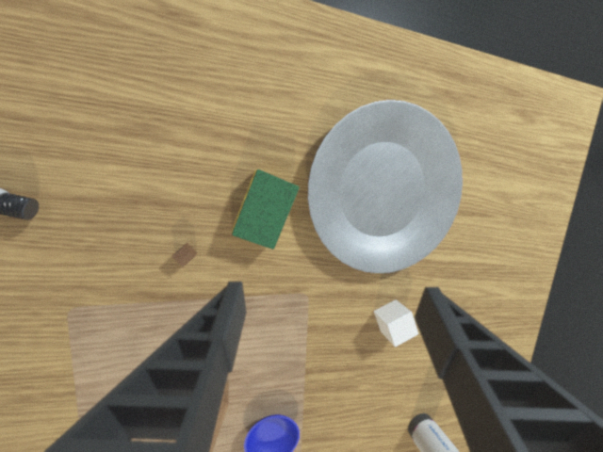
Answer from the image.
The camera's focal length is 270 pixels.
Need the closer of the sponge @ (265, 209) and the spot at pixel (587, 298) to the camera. the sponge @ (265, 209)
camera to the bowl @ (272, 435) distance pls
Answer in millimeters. ~454 mm
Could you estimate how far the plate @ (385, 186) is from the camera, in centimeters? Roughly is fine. ~42 cm
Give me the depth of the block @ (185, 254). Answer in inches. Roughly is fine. ~14 in
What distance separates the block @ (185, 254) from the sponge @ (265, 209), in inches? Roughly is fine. ~5 in
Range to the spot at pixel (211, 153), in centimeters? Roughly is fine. ~36 cm
